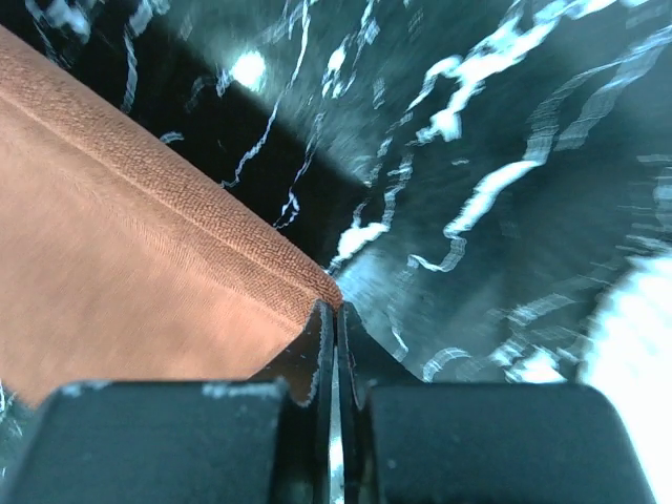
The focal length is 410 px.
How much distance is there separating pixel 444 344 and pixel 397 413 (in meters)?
0.20

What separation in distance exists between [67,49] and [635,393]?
13.67 inches

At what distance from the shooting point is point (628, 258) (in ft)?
0.64

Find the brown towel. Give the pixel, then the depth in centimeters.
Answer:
[127, 264], 22.7 centimeters

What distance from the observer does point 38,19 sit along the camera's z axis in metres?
0.21

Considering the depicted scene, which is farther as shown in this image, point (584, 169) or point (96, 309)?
point (96, 309)

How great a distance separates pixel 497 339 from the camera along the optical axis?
8.69 inches

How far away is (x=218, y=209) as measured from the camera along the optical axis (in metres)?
0.16

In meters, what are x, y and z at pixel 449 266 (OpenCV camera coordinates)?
(0.056, 0.005, 0.212)

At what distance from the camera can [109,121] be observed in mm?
165

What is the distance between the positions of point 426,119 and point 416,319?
0.10 meters

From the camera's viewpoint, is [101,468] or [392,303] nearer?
[101,468]

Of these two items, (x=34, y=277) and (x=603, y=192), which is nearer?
(x=603, y=192)

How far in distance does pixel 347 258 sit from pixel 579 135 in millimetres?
123

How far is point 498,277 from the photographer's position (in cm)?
21.0

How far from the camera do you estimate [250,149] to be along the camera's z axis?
0.688 feet

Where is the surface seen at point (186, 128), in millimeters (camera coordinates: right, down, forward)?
(-80, -66, 212)

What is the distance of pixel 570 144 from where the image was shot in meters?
0.18
